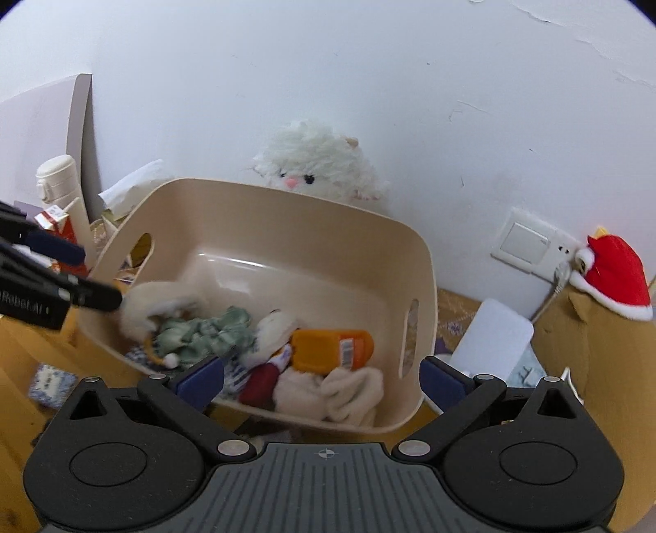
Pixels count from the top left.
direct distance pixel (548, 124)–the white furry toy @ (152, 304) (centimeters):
50
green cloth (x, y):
(205, 332)
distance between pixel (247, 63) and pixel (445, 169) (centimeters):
31
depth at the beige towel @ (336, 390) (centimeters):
22
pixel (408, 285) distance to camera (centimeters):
30
